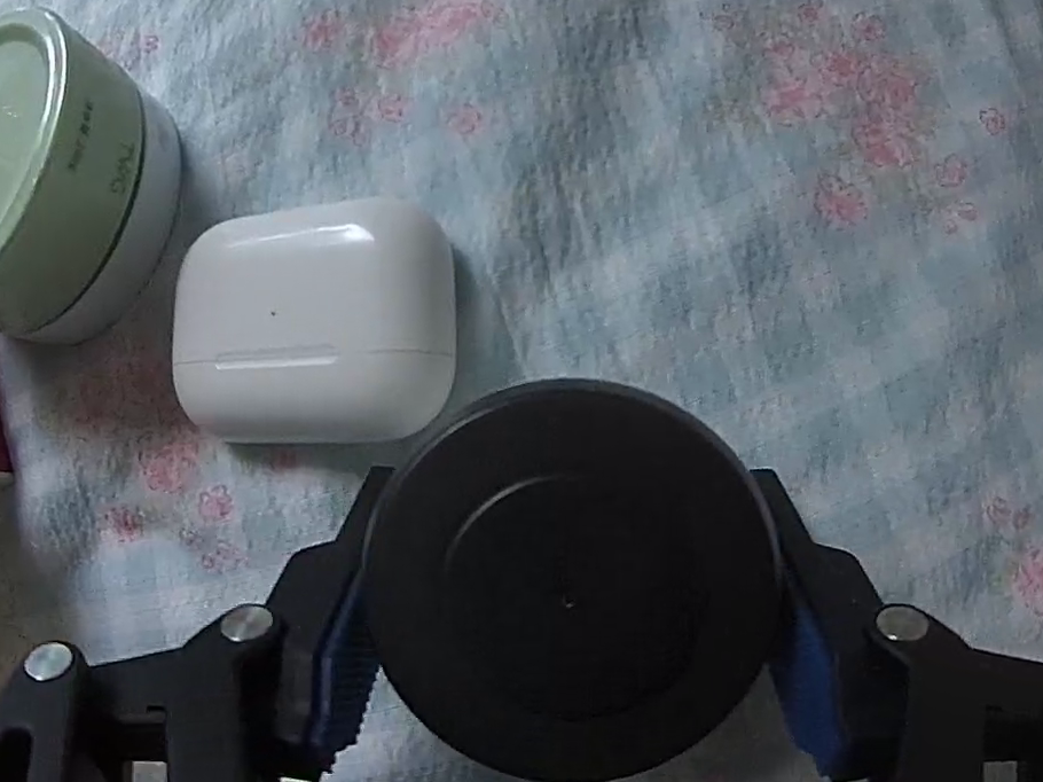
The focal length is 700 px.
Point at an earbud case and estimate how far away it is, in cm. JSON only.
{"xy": [314, 325], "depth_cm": 11.3}
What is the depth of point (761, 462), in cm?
11.9
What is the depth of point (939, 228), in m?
0.128
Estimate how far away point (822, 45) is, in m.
0.139
